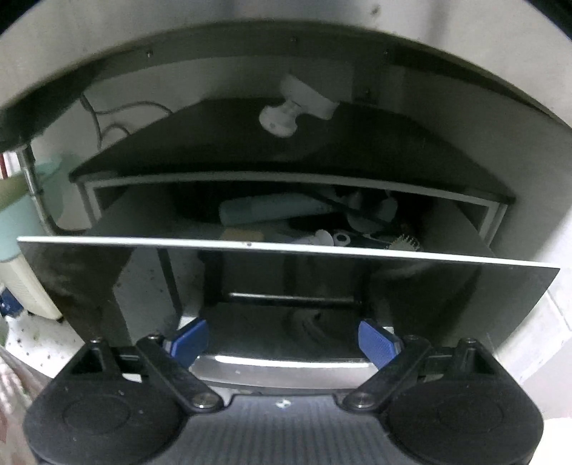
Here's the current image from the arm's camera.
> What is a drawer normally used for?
Storing things
> Which of these two is further from the camera: the point at [439, 350], the point at [230, 224]?
The point at [230, 224]
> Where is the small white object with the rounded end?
It is on top of the dark, flat surface above the open drawer.
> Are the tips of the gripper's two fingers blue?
Yes, both fingertips are blue.
